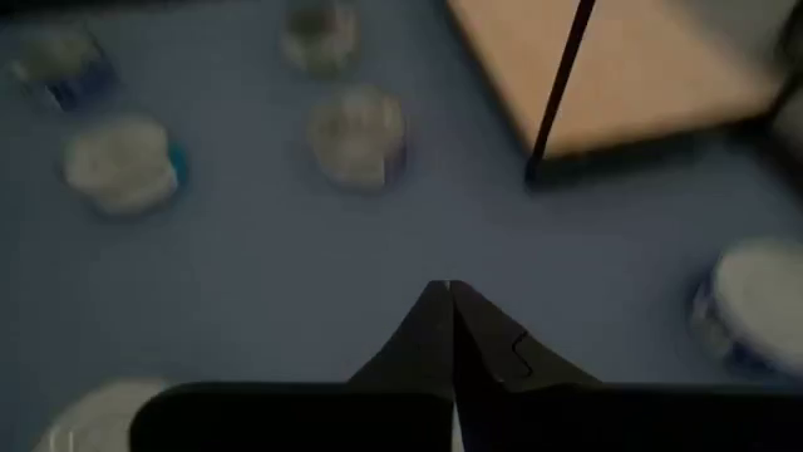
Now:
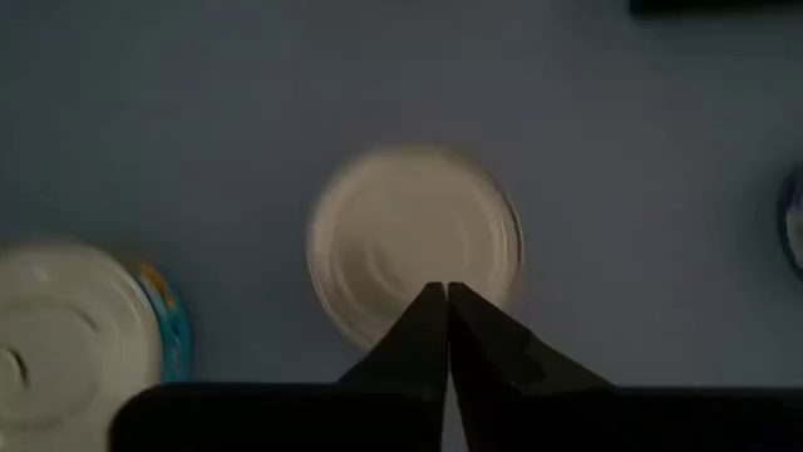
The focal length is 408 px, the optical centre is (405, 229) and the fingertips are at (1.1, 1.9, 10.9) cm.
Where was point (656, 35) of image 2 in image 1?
[552, 202]
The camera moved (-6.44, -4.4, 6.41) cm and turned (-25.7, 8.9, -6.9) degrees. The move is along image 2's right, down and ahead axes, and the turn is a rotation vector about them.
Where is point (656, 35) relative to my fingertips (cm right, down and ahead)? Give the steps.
Match in image 1: (552, 202)
Lens distortion: small
Without the rotation = (552, 202) rotated by (25.7, -8.9, 6.9) degrees = (511, 22)
Shift in x = 511 - 656 = -145 px
Pixels from centre = 511 - 405 = 106 px
Depth = (focal length * move right - pixels from centre * move ahead) / shift = (408 * (-6.44) - 106 * 6.41) / (-145) = (-2627.52 - 679.46) / (-145) = -3306.98 / (-145) = 22.8 cm
Right of the camera: about 14.3 cm
Down from the camera: about -11.0 cm
From the fingertips = (right, down, depth) - fingertips = (14.3, -11.0, 22.8) - (1.1, 1.9, 10.9) = (13.2, -12.9, 11.9) cm
Would closing now pinch that exact spot? no
